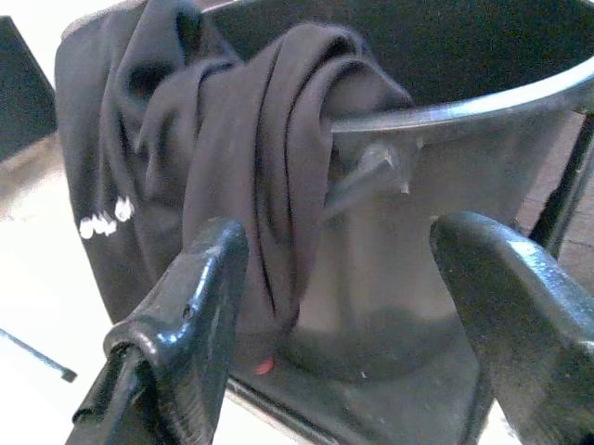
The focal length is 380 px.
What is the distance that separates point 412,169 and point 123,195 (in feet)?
0.48

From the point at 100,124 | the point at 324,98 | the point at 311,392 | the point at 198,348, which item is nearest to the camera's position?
the point at 198,348

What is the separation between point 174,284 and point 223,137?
0.323 ft

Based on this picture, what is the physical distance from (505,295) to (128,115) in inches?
6.81

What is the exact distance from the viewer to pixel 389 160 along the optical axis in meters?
0.15

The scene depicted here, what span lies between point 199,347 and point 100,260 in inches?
8.12

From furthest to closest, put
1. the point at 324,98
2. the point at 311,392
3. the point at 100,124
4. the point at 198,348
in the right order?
the point at 311,392 → the point at 100,124 → the point at 324,98 → the point at 198,348

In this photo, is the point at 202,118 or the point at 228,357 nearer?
the point at 228,357

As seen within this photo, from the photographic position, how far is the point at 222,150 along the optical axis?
154 mm

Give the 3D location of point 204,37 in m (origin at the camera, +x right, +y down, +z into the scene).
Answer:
(-0.051, -0.101, 0.207)

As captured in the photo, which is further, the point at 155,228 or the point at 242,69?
the point at 155,228

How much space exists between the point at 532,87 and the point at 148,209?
0.602 feet

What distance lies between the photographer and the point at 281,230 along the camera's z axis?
16.0 centimetres

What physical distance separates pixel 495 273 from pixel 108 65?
200mm

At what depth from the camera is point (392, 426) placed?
1.146 ft

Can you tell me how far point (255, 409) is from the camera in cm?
41.1

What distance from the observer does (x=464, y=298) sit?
8.7 cm

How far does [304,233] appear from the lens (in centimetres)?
15.9

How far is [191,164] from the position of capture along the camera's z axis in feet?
0.53

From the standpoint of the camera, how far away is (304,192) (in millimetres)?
150

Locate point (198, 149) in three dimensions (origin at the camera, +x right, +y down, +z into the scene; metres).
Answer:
(-0.042, -0.029, 0.158)

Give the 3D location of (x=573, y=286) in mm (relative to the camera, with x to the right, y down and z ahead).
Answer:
(46, 11, 62)
